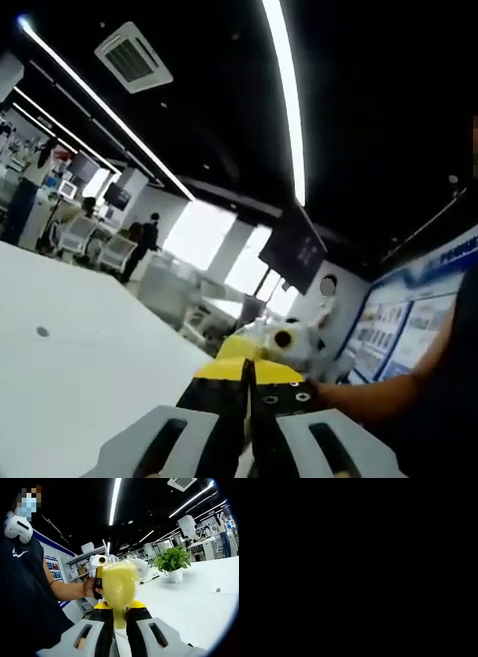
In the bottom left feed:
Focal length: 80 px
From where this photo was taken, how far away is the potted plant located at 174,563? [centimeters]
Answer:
49.7
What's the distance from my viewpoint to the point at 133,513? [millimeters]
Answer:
2542
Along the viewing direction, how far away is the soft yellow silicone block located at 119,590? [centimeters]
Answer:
8.2
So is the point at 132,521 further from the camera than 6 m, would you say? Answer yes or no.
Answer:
no
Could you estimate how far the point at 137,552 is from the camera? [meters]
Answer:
5.752
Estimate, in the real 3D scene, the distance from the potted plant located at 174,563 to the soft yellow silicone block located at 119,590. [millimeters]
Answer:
584
